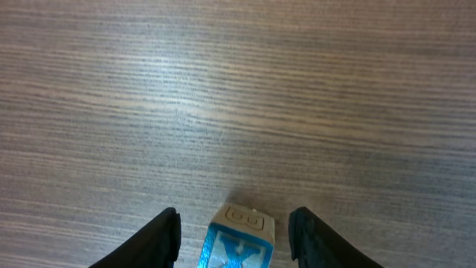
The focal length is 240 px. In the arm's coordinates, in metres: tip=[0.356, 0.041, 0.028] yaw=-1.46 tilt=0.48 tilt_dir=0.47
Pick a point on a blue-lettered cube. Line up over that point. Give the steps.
Blue-lettered cube: at (239, 244)
Where the gripper would land: (249, 196)
Offset right in the picture: about 0.001 m
Offset up in the picture: about -0.013 m
Picture right, in the arm's axes = (cos(yaw), sin(yaw)) = (cos(-1.46), sin(-1.46)) = (0.111, -0.994)
Picture up, in the arm's axes = (-sin(yaw), cos(yaw)) = (0.994, 0.111)
Move = offset right * picture right + offset up * picture up = 0.001 * (0.111, -0.994) + (-0.013) * (0.994, 0.111) = (-0.013, -0.002) m
Target = tip + move = (0.356, 0.041) + (-0.013, -0.002) = (0.343, 0.039) m
Length of the move = sqrt((-0.013)^2 + (-0.002)^2) = 0.013 m
Lined up already (within 0.02 m)? 0.013 < 0.02, so yes
